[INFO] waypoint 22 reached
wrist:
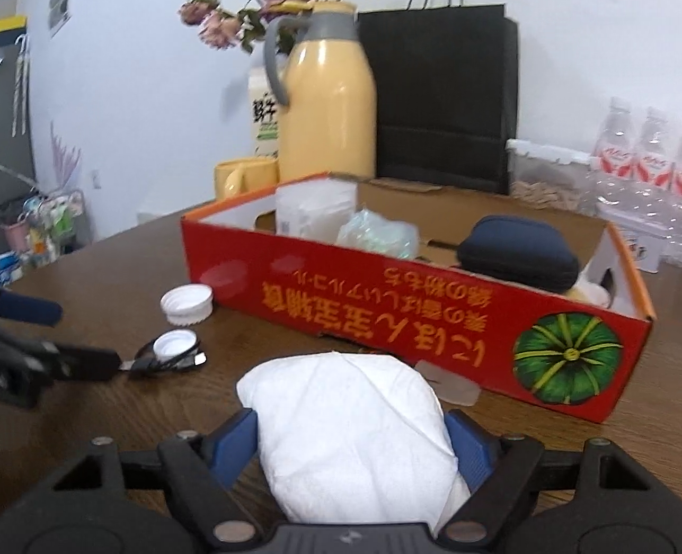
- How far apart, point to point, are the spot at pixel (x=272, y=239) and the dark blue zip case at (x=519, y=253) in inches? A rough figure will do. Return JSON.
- {"answer_in": 6}
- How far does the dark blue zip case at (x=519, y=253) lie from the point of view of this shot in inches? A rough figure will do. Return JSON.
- {"answer_in": 8}
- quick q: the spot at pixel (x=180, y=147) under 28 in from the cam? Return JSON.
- {"answer": false}
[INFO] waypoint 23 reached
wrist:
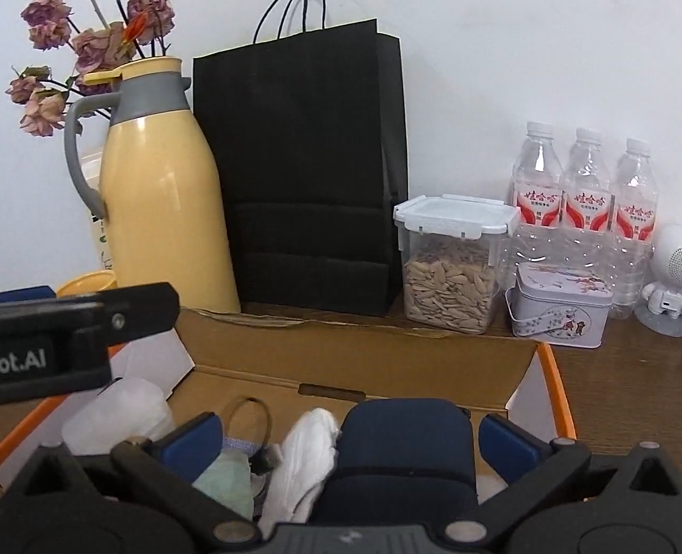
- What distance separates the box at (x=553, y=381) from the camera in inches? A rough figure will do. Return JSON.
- {"answer_in": 8}
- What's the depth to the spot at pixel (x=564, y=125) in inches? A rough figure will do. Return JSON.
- {"answer_in": 16}
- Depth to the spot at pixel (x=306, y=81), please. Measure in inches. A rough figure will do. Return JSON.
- {"answer_in": 15}
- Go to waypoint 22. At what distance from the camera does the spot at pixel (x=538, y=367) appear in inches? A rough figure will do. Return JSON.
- {"answer_in": 7}
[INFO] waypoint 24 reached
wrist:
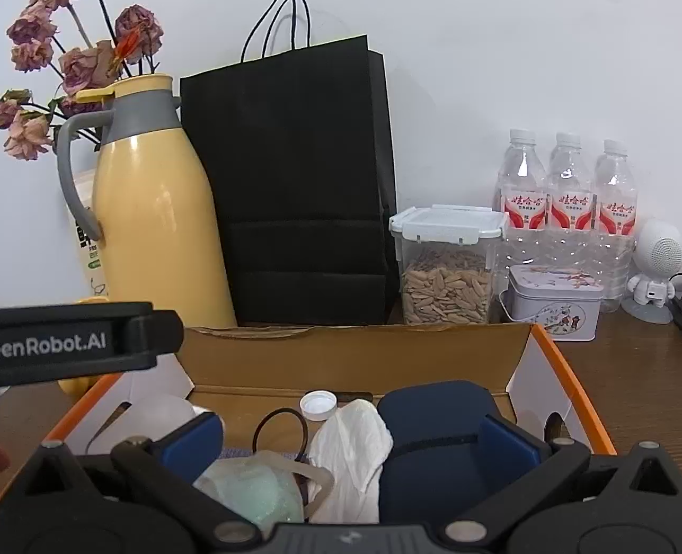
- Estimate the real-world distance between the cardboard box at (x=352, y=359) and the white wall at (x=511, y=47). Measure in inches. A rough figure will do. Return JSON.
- {"answer_in": 17}
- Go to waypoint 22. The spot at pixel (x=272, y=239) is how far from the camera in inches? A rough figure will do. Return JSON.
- {"answer_in": 10}
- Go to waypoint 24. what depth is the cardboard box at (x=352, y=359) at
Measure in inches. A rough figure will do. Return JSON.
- {"answer_in": 12}
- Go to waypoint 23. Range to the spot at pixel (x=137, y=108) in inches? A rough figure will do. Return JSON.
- {"answer_in": 13}
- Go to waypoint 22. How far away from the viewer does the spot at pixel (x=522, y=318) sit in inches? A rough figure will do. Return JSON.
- {"answer_in": 7}
